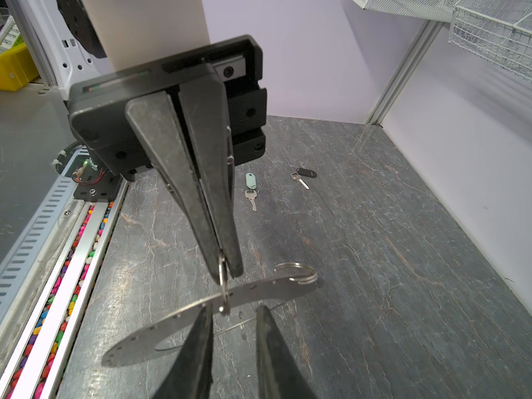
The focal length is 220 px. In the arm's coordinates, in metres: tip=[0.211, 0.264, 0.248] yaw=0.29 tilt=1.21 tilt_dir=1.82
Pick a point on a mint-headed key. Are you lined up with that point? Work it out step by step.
Mint-headed key: at (251, 186)
Spot straight below the gripper: (230, 321)
Offset right in the picture ~ 0.072 m
Offset up in the picture ~ 0.305 m
Picture right, in the arm's axes = (cos(yaw), sin(yaw)) = (cos(0.29), sin(0.29)) = (0.958, 0.286)
Picture up, in the arm's axes = (-sin(yaw), cos(yaw)) = (-0.286, 0.958)
Move = offset right * picture right + offset up * picture up = 0.072 * (0.958, 0.286) + 0.305 * (-0.286, 0.958) = (-0.018, 0.313) m
New position = tip + move = (0.211, 0.264) + (-0.018, 0.313) = (0.193, 0.577) m
Length of the move = sqrt((-0.018)**2 + 0.313**2) = 0.314 m
Lined up (within 0.02 m)? 0.314 >= 0.02, so no
